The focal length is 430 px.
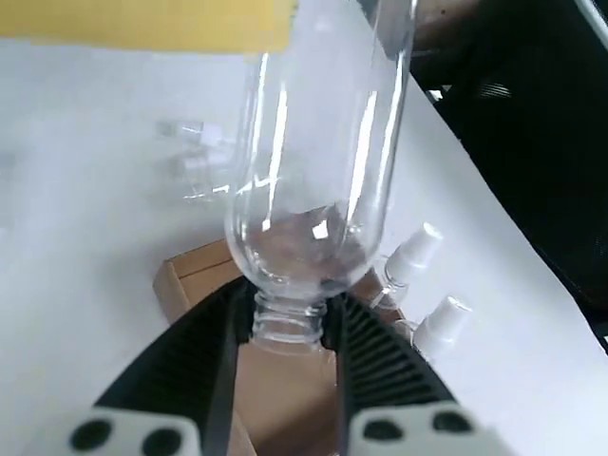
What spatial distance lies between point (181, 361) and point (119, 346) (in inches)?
9.11

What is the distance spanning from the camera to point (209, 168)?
15.15 inches

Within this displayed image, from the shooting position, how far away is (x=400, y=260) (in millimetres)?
267

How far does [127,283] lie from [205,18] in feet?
0.874

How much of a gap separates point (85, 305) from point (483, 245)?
401 millimetres

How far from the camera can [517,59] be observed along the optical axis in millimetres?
533

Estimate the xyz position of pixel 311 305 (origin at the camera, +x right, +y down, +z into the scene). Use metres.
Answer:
(0.000, 0.022, 0.123)

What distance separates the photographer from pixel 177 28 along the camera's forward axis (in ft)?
0.274

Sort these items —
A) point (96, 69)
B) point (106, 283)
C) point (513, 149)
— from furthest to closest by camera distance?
point (513, 149) → point (96, 69) → point (106, 283)

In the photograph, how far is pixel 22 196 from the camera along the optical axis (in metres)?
0.308

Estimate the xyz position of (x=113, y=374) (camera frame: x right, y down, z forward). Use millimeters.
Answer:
(-131, 96, 283)

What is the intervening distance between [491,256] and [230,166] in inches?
12.08

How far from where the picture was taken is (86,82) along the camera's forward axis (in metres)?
0.372

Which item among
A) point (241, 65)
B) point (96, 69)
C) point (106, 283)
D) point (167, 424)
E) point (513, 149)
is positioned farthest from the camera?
point (513, 149)

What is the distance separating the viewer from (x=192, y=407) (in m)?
0.080

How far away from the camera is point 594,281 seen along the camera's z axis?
58.7 cm

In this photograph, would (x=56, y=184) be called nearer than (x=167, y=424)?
No

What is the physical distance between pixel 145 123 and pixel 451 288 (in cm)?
33.3

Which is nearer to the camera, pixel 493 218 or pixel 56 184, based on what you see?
pixel 56 184

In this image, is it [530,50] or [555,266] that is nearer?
[530,50]

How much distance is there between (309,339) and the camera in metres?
0.120

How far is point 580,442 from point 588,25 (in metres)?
0.405

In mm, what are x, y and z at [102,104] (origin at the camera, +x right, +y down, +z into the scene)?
(-180, -106, 368)
